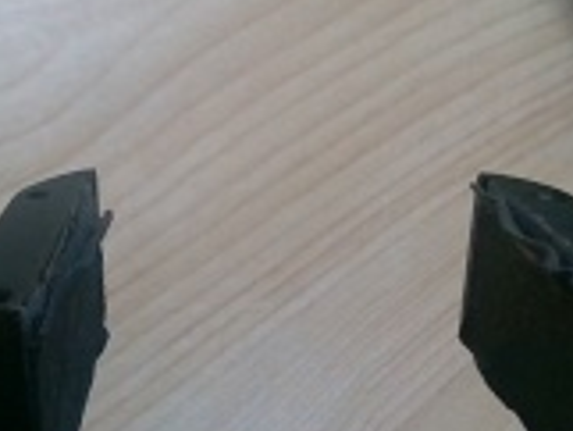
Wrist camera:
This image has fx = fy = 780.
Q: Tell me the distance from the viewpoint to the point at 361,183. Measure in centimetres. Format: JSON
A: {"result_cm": 20.4}
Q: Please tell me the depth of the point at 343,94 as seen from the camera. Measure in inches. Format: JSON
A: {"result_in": 8.1}
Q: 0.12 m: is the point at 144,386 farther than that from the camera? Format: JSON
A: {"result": true}
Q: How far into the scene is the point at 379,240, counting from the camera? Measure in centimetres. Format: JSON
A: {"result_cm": 20.5}
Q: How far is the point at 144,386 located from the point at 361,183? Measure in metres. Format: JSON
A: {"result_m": 0.078}
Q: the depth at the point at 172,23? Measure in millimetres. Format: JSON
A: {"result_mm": 178}
